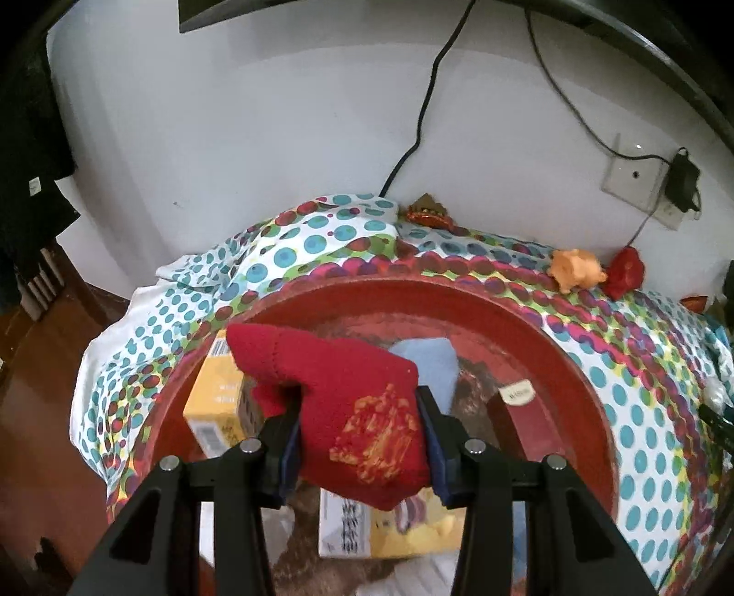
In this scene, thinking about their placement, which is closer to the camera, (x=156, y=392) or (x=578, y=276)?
(x=578, y=276)

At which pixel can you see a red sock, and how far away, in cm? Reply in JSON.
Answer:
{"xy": [362, 421], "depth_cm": 8.5}

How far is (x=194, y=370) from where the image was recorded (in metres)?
0.18

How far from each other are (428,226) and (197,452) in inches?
14.22

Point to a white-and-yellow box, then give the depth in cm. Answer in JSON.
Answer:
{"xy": [390, 532], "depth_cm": 11.9}

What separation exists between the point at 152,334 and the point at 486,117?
62.0cm

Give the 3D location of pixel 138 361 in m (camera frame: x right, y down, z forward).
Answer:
(-0.377, 0.077, 0.361)

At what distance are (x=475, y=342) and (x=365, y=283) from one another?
110 millimetres

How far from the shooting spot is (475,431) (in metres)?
0.18

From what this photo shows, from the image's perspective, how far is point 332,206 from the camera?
340 mm

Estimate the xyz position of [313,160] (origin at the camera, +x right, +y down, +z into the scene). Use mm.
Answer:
(-69, -222, 353)

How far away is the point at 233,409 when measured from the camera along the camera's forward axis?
4.61 inches

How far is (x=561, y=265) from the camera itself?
267 millimetres

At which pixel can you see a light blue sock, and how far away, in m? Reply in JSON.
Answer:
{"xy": [431, 361], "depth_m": 0.175}

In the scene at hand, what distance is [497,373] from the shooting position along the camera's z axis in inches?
8.43

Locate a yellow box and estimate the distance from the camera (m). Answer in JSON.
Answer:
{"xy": [215, 404], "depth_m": 0.119}

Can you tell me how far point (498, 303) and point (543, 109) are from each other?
24.6 cm

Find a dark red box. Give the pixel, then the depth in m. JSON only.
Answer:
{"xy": [532, 421], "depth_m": 0.157}

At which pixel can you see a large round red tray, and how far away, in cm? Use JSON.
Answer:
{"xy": [569, 366], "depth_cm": 17.4}

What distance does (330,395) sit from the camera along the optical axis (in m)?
0.09

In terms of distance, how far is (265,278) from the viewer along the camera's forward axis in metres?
0.28

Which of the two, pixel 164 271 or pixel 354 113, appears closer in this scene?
pixel 354 113

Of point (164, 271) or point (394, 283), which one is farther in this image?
point (164, 271)
